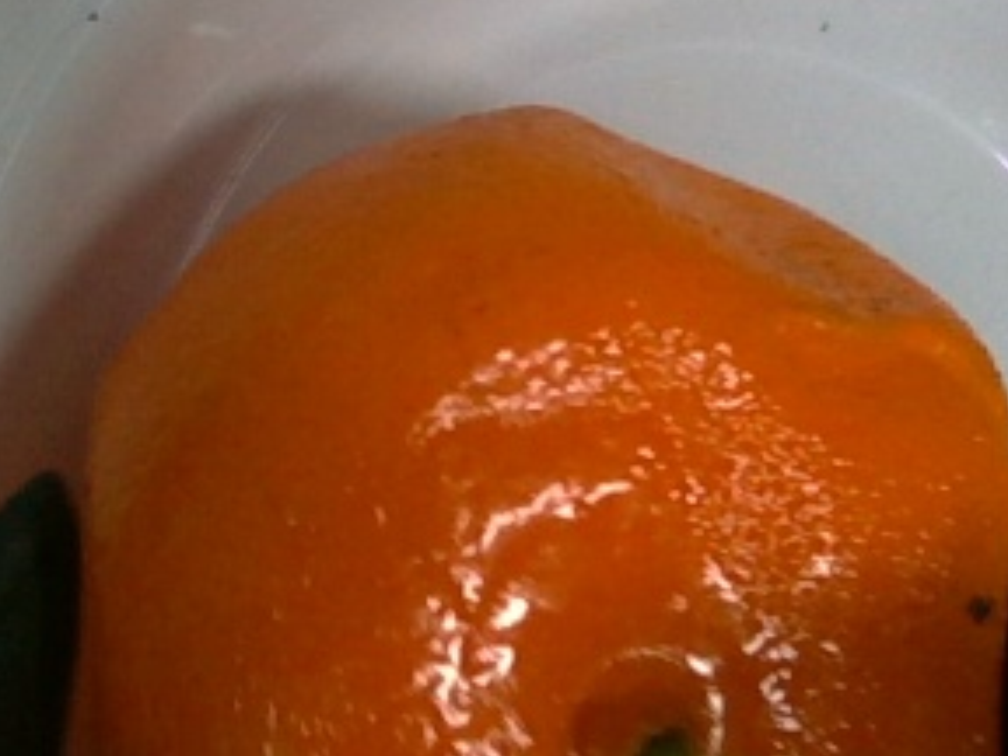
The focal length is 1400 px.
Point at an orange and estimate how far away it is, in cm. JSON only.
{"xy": [554, 498], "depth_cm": 8.1}
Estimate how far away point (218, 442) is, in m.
0.085
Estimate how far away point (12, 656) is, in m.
0.085
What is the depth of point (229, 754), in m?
0.080
